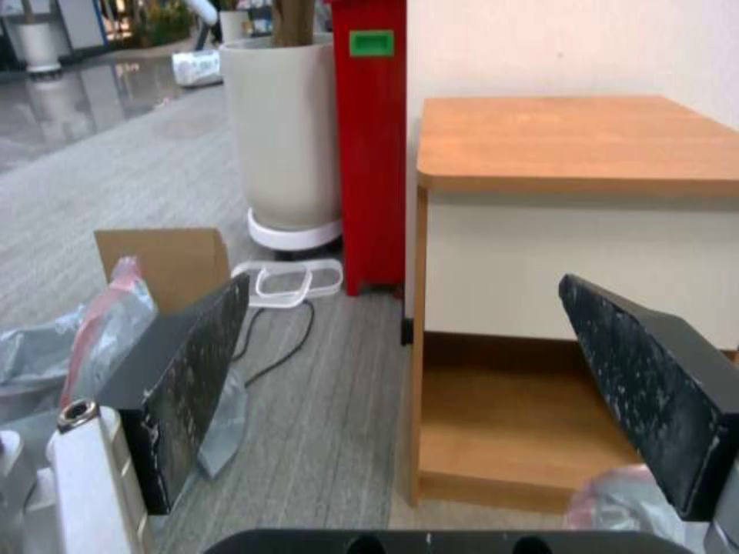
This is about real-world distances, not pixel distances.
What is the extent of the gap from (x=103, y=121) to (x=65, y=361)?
110.22 inches

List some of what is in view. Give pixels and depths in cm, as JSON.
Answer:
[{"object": "table", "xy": [576, 139], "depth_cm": 45.6}]

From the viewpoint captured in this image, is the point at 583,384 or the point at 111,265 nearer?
the point at 583,384

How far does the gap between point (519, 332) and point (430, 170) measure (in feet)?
0.64

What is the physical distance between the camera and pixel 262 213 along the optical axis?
3.674ft

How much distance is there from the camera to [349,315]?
3.263ft

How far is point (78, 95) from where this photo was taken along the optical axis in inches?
139.61

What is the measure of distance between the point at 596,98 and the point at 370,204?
0.52 metres

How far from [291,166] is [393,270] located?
1.162 feet

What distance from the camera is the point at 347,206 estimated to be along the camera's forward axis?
3.157 feet

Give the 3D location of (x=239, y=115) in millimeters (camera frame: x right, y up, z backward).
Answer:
(-355, 328, -1016)

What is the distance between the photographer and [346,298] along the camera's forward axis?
41.22 inches

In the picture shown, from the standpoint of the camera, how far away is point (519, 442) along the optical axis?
61.4cm

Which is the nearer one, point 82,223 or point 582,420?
point 582,420

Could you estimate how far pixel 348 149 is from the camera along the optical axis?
2.971 feet

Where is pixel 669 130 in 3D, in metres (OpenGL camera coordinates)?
(0.369, 0.135, -0.459)

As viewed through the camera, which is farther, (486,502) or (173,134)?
(173,134)

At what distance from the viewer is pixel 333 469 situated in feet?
2.21
